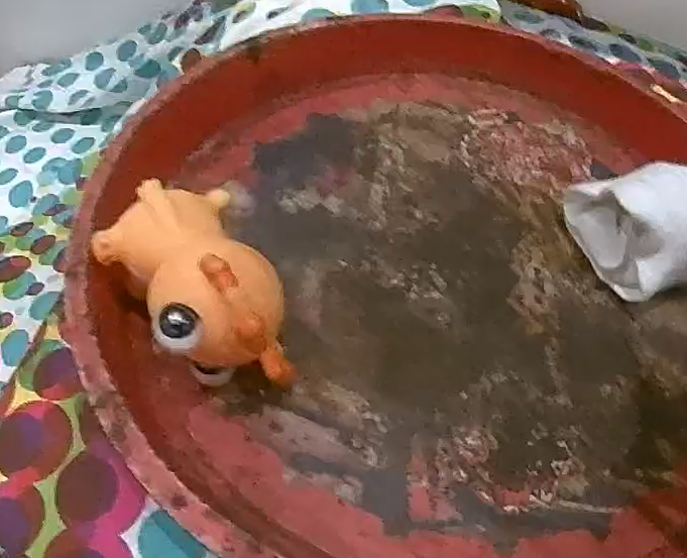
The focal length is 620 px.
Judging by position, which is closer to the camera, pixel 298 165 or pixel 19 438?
pixel 19 438

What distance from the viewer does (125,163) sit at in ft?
0.829

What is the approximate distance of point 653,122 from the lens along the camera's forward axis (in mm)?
310

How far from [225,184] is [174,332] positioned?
119 mm

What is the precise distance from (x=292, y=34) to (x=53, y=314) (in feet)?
0.609

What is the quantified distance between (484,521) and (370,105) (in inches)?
8.96

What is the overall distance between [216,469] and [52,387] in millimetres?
75

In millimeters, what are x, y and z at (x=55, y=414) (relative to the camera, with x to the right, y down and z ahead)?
(-108, 47, 211)

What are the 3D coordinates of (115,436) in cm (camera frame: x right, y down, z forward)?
(-6.7, 4.5, 16.9)

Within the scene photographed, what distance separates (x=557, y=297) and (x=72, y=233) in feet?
0.653

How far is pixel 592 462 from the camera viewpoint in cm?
21.0

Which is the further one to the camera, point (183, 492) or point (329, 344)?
point (329, 344)

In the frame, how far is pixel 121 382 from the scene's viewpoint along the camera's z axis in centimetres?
19.4

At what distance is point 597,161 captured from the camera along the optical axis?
0.319 meters

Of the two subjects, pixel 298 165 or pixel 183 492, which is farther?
pixel 298 165

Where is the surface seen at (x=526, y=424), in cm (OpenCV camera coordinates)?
(6.8, 5.2, 21.9)

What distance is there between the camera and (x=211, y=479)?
0.198m

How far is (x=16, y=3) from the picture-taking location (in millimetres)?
570

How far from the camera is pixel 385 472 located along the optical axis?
204 mm

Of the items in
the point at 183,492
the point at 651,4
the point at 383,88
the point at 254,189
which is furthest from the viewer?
the point at 651,4

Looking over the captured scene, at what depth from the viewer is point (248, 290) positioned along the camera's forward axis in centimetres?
19.3

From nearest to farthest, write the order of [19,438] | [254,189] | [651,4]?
1. [19,438]
2. [254,189]
3. [651,4]

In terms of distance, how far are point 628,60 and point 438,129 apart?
196 millimetres
